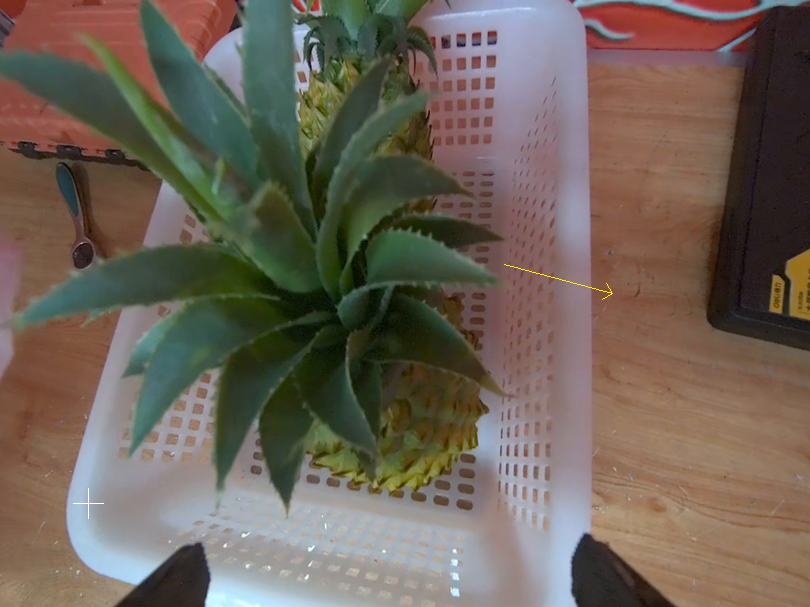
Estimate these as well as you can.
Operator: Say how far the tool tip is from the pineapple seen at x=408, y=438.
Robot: 72 millimetres
